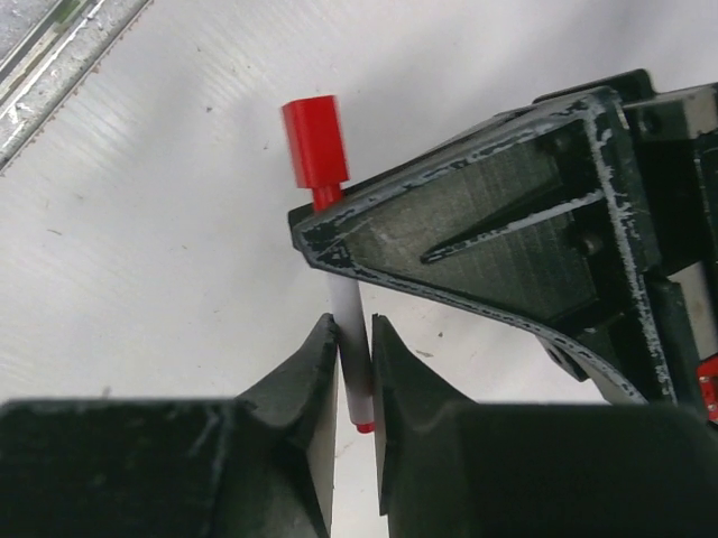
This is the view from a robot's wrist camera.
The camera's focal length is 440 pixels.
> From the red cap at 315,139, how far is the slim white pen at 350,337?
Options: 0.058 m | 0.101 m
0.058 m
> Which of these two is further from the camera: the slim white pen at 350,337, the red cap at 315,139?
Options: the slim white pen | the red cap
the slim white pen
> So how far away from us is the point at 328,454 in this picture?
Options: 0.051 m | 0.093 m
0.093 m
> Depth reading at the point at 33,141?
Options: 0.171 m | 0.086 m | 0.339 m | 0.043 m
0.171 m
> How far does the point at 97,49 sit from the point at 328,454?
Options: 0.091 m | 0.177 m
0.177 m
> How much larger is the depth of the point at 209,308 than that of the point at 43,506?
Options: 0.042 m | 0.192 m | 0.090 m | 0.020 m
0.192 m
> Let me know the depth of the point at 469,297.
Options: 0.049 m | 0.078 m | 0.202 m | 0.126 m
0.126 m
> Work out whether the point at 511,79 or the point at 97,49 is the more distant one.
Options: the point at 511,79 | the point at 97,49
the point at 511,79
